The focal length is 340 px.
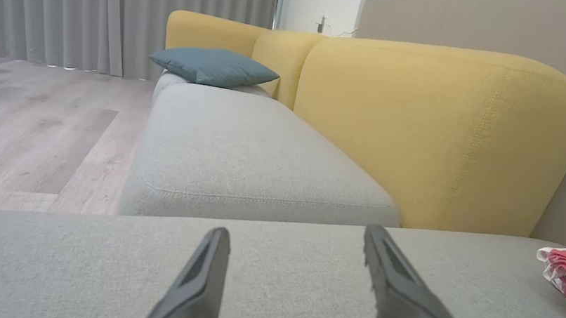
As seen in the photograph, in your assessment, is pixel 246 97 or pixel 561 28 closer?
pixel 561 28

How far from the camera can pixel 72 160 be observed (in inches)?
55.56

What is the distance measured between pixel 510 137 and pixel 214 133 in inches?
24.58

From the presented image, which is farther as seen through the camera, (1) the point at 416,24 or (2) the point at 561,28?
(1) the point at 416,24

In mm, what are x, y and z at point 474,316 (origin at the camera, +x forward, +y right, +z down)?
(322, 195, 159)

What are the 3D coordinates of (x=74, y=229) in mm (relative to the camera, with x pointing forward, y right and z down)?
(371, -228, 77)

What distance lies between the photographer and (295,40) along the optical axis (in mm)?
1864

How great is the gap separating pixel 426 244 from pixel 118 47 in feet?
11.714

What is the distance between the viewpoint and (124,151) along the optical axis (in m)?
1.618

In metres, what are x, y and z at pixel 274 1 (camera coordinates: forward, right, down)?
(3.622, -0.075, -1.549)

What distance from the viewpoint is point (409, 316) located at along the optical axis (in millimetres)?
68

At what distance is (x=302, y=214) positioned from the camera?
64.3 cm

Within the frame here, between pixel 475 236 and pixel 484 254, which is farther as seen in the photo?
pixel 475 236

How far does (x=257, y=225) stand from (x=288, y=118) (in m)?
0.817

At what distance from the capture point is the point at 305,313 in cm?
28.7

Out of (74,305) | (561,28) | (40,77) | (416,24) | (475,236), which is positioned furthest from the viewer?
(40,77)

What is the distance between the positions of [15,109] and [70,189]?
108.2cm

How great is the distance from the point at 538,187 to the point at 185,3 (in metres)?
3.449

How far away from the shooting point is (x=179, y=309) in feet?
0.237

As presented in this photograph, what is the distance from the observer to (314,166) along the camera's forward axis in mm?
766

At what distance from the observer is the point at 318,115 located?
4.494 ft

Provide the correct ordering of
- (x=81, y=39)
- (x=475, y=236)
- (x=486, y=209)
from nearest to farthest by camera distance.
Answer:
(x=475, y=236) < (x=486, y=209) < (x=81, y=39)

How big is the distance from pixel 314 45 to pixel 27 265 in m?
1.545
